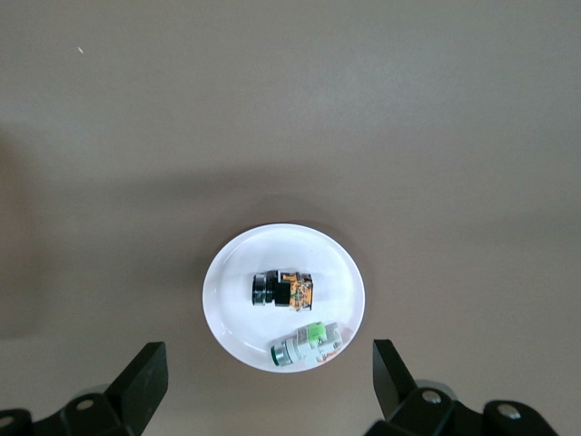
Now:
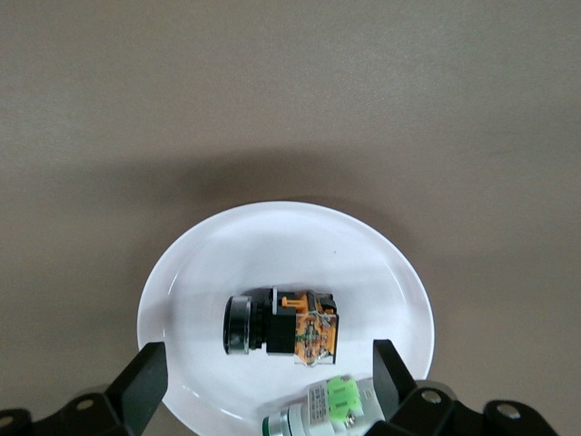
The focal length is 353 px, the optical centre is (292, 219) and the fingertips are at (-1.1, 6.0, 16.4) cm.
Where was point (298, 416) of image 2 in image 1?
[291, 342]
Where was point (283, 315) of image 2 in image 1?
[283, 283]
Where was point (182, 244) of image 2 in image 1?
[229, 245]
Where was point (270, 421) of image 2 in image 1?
[275, 348]
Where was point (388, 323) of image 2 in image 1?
[341, 291]
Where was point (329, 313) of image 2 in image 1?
[308, 282]
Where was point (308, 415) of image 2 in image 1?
[296, 341]
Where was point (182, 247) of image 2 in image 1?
[228, 248]
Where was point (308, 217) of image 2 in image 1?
[297, 231]
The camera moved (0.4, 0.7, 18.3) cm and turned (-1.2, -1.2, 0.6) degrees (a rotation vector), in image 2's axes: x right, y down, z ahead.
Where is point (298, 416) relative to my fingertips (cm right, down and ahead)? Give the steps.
In image 1: (291, 342)
Lens distortion: small
Without the rotation = (291, 342) rotated by (1.2, 1.2, -0.6) degrees = (300, 334)
Shift in y = 334 - 416 = -82 px
Pixels from centre = 334 - 219 = 115 px
Depth = (focal length * move down - pixels from centre * move ahead) / shift = (353 * 0.7 - 115 * 18.3) / (-82) = (247.1 - 2104.5) / (-82) = -1857.4 / (-82) = 22.7 cm
Right of the camera ≈ 0.4 cm
Down from the camera ≈ 12.9 cm
Offset = (right, down, depth) - fingertips = (0.4, 12.9, 22.7) - (-1.1, 6.0, 16.4) = (1.5, 6.9, 6.3) cm
If I closed now, would that point be between the fingertips? no
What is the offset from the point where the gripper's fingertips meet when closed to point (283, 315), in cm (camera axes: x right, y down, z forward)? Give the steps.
In image 1: (283, 283)
Lens distortion: small
Without the rotation = (283, 283) rotated by (1.2, 1.2, -0.6) degrees = (291, 275)
Shift in y = 275 - 315 = -40 px
Pixels from centre = 275 - 219 = 56 px
Depth = (focal length * move down - pixels from centre * move ahead) / shift = (353 * 0.7 - 56 * 18.3) / (-40) = (247.1 - 1024.8) / (-40) = -777.7 / (-40) = 19.4 cm
Right of the camera = (x - centre x) * depth / focal length = (283 - 292) * 19.4 / 353 = -0.5 cm
Down from the camera = (y - centre y) * depth / focal length = (315 - 219) * 19.4 / 353 = 5.3 cm
Offset = (right, down, depth) - fingertips = (-0.5, 5.3, 19.4) - (-1.1, 6.0, 16.4) = (0.6, -0.7, 3.0) cm
If I closed now, would that point be between the fingertips? no
